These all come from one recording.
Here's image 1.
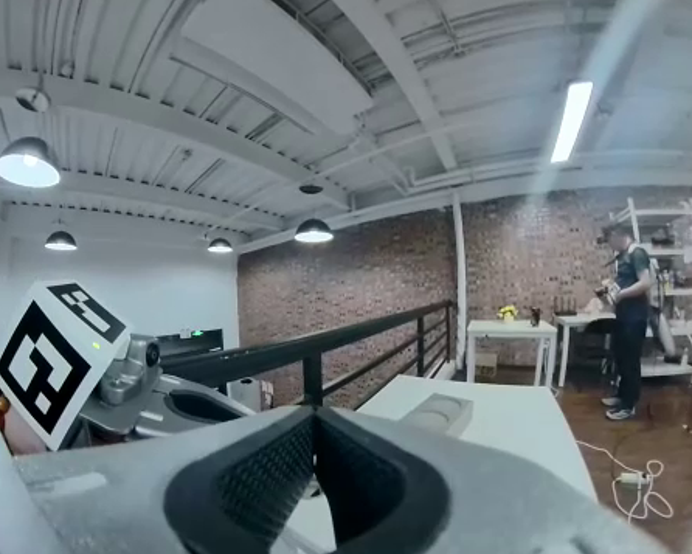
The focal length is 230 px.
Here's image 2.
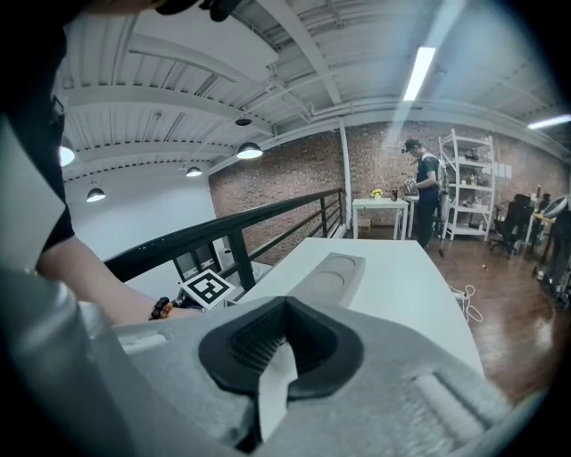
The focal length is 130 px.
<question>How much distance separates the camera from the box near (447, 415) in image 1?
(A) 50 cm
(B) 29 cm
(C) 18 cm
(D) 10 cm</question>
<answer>A</answer>
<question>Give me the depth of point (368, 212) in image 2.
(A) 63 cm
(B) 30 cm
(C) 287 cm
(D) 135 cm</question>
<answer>C</answer>
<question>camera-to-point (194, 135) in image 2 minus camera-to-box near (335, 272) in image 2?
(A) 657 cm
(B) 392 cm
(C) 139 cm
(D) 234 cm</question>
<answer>D</answer>
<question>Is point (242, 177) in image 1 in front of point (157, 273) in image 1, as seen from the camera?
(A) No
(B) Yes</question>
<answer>B</answer>
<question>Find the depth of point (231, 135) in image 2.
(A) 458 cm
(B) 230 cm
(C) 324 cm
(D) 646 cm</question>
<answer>C</answer>
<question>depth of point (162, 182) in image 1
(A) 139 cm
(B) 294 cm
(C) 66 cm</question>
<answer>B</answer>
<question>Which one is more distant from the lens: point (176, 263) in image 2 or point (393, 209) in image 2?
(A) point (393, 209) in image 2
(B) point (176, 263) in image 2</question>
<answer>B</answer>
